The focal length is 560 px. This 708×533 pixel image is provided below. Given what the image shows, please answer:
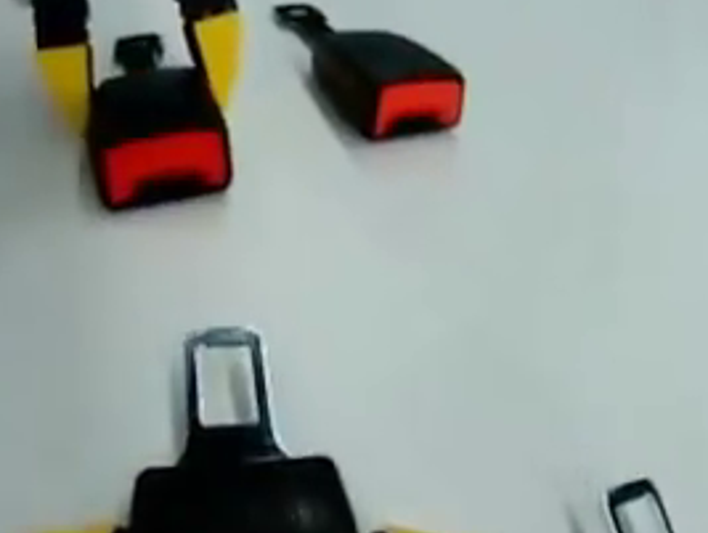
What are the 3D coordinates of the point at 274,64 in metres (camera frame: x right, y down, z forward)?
(-0.039, -0.108, 0.284)

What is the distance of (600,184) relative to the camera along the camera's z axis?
252 millimetres

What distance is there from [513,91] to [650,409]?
19.6cm

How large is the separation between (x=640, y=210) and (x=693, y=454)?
12.3 cm

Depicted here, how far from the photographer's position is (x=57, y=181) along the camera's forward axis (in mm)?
201

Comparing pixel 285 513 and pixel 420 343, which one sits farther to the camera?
pixel 420 343

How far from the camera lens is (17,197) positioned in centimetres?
19.2

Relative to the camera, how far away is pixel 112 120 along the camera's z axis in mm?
184

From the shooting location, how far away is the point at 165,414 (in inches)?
5.60

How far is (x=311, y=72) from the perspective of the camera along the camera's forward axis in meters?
0.28

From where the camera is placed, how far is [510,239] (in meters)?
0.21

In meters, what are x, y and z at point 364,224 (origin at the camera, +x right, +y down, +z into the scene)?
(0.004, -0.015, 0.206)

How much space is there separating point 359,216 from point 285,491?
11.9cm

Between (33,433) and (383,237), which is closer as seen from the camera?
(33,433)

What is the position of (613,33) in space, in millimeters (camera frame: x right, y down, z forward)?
(238, -200, 426)

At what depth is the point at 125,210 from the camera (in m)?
0.19

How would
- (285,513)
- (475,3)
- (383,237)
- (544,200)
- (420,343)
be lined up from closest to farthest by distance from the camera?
(285,513), (420,343), (383,237), (544,200), (475,3)

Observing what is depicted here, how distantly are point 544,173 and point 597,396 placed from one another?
0.12m

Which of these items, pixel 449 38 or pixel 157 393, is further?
pixel 449 38

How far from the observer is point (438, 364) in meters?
0.17

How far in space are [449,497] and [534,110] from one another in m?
0.22

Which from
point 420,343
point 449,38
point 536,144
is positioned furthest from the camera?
point 449,38
